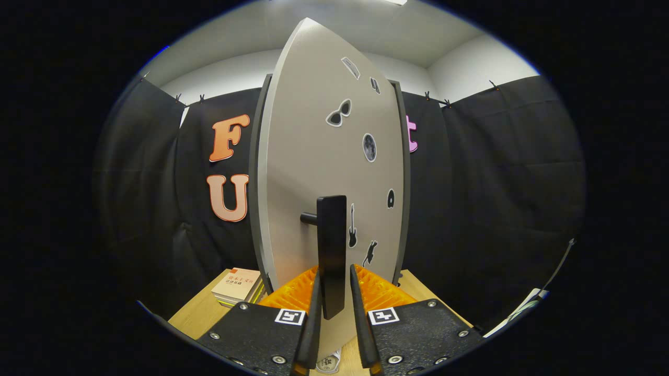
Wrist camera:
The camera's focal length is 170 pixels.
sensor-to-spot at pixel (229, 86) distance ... 69.1 cm
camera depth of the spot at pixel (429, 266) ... 90.2 cm
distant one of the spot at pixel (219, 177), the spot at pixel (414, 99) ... the spot at pixel (414, 99)
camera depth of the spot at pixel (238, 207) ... 70.6 cm
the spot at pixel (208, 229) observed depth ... 68.7 cm
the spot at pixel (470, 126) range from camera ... 78.4 cm
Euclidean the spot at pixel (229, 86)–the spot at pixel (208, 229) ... 99.9 cm
